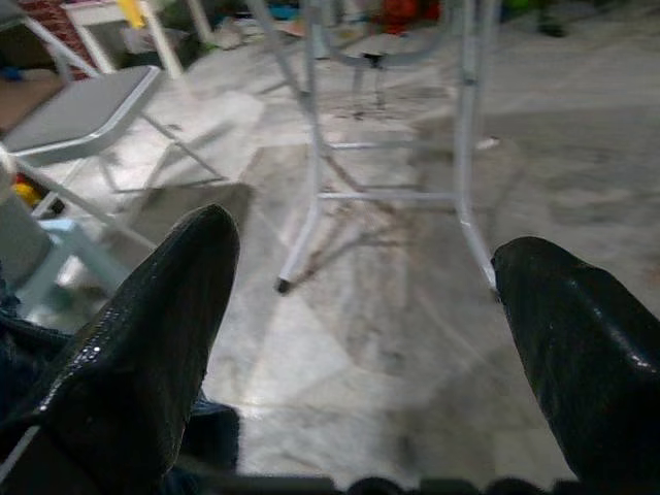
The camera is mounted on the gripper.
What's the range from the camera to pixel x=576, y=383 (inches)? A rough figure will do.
3 in
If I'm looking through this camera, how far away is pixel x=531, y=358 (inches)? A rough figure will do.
3 in
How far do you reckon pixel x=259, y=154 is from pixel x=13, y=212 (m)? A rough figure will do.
0.82 m
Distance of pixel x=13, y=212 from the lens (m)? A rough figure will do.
0.77 m
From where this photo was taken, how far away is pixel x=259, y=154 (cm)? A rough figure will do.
147 cm
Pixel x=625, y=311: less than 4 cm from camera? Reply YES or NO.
NO
